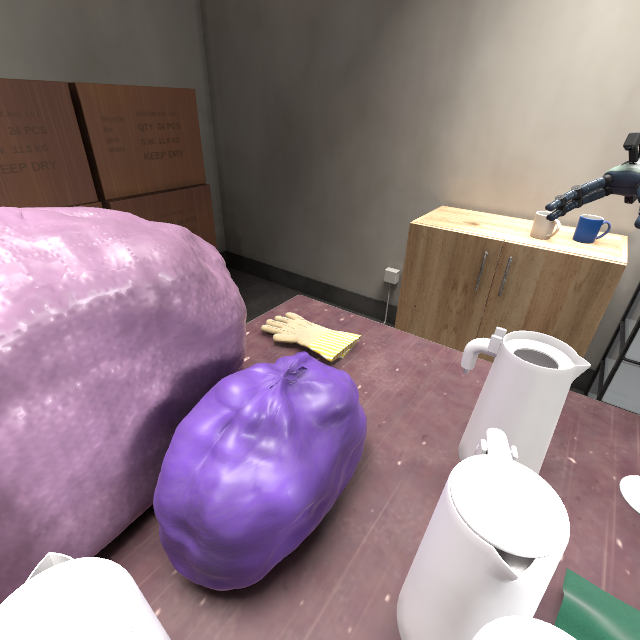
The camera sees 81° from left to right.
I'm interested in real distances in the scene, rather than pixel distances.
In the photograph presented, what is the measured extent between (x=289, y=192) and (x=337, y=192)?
39.4cm

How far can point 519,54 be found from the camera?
1.554 metres

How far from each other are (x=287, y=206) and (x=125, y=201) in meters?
1.182

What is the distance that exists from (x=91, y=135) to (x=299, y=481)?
1.659 m

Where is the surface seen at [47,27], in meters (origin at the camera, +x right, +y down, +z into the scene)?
(-1.327, -1.424, 1.815)

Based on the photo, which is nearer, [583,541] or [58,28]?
[583,541]

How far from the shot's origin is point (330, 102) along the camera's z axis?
6.955ft

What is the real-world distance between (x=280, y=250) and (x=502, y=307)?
1.700m

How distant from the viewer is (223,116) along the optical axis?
262.2 cm

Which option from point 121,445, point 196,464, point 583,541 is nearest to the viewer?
point 196,464

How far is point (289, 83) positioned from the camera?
2223mm

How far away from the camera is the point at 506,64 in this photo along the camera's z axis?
1.592 m

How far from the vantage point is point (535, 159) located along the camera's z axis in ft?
5.458

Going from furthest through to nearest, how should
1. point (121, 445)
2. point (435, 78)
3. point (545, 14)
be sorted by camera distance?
point (435, 78) > point (545, 14) > point (121, 445)

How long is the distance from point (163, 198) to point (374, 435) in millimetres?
1586

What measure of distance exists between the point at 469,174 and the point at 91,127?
1.686 metres

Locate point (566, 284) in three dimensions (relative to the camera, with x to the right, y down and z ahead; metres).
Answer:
(0.927, -0.134, 1.403)

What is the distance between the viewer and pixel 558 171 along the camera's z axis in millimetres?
1632

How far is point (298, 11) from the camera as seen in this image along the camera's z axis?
202.3 centimetres

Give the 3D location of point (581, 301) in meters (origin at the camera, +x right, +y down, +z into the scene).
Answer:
(0.979, -0.069, 1.396)

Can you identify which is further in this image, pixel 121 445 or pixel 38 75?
pixel 38 75

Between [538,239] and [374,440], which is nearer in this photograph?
[374,440]

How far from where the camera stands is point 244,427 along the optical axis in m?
0.441
